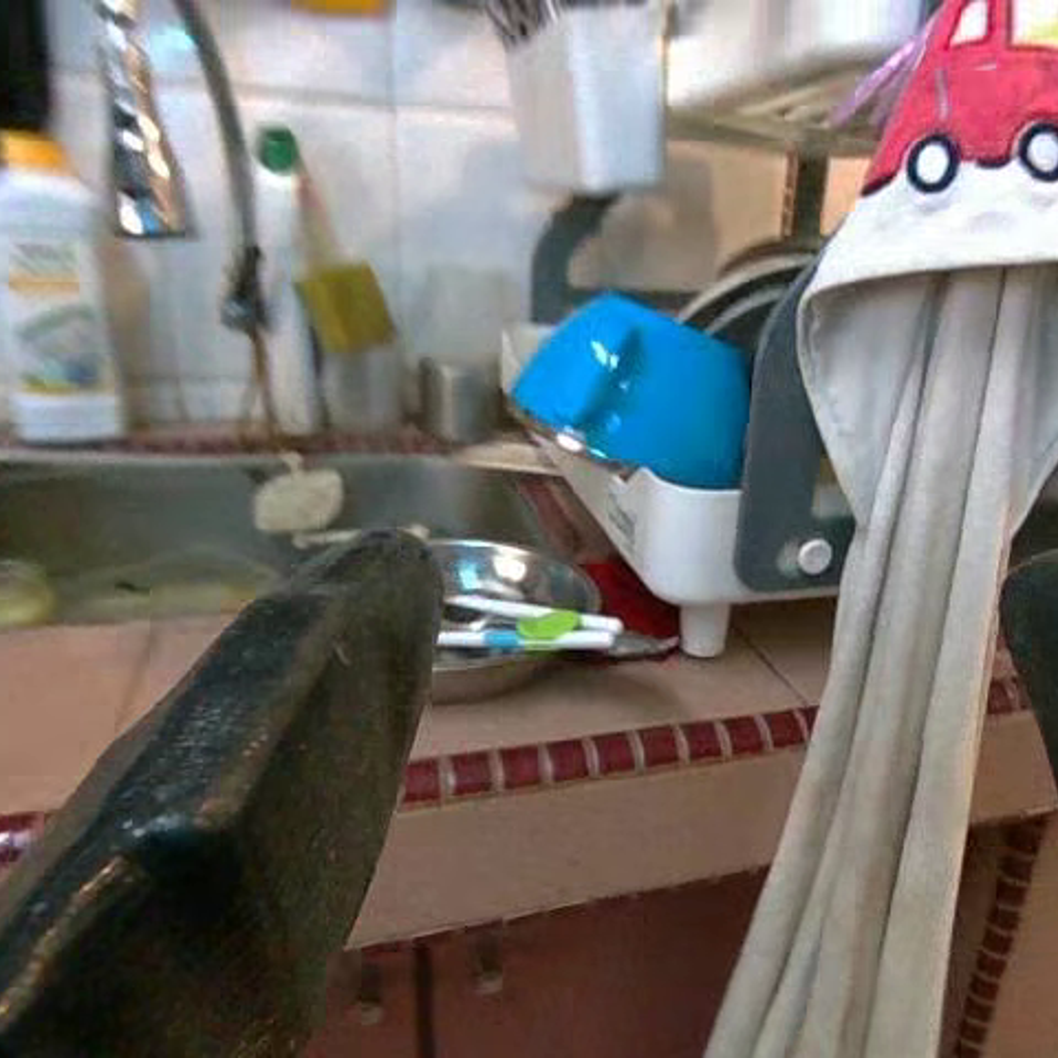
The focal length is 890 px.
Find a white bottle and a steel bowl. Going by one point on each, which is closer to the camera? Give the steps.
White bottle: pixel (38, 210), depth ≈ 64.5 cm
Steel bowl: pixel (479, 567), depth ≈ 46.3 cm
Comparison: 46.3 < 64.5
Answer: steel bowl
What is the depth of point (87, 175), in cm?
69.6
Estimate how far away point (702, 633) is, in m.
0.427
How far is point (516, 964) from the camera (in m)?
0.455
